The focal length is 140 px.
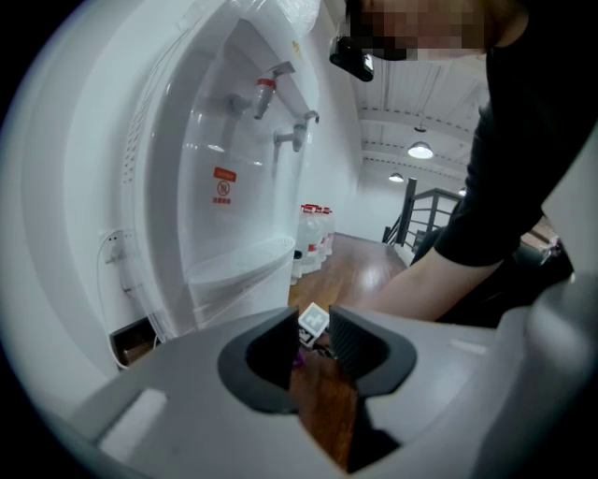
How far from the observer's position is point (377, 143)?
3664 millimetres

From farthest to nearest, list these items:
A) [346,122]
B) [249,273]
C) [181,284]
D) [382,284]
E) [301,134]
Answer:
[346,122] > [382,284] > [301,134] > [249,273] > [181,284]

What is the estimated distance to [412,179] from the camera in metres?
1.904

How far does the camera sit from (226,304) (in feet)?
0.506

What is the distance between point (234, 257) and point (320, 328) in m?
0.256

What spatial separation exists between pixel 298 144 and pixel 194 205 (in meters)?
0.184

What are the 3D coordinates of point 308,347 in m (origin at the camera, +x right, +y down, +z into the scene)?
(0.013, 0.274, 0.304)

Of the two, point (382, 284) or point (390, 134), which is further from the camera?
point (390, 134)

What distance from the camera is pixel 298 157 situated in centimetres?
27.5

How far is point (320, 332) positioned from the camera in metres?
0.291

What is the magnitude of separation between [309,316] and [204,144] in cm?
35.8

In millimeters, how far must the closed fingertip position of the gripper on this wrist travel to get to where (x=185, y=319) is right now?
128

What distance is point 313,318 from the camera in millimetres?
305

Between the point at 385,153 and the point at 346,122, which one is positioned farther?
the point at 385,153

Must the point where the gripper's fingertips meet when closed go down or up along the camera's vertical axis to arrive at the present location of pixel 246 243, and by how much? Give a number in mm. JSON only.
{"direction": "up", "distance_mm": 46}

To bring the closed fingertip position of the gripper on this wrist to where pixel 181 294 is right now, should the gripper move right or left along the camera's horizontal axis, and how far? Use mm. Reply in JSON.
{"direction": "left", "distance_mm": 119}

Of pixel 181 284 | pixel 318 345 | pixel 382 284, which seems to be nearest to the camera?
pixel 181 284

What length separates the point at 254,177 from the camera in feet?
0.646

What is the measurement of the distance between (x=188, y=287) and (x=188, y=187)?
0.094 m

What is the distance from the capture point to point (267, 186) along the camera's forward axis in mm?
232

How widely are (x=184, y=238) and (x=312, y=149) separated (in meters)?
1.292

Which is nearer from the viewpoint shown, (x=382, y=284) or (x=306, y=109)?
(x=306, y=109)

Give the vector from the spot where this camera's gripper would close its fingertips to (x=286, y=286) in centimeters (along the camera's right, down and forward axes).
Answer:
(-5.1, 6.8, 23.6)

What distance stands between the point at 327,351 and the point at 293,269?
1.792 ft

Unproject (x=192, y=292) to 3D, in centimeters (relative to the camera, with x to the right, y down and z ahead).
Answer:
(-10.5, 5.1, 11.0)

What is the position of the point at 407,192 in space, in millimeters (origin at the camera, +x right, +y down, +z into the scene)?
(1729, -775, 1970)

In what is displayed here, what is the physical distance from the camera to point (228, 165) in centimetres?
14.7
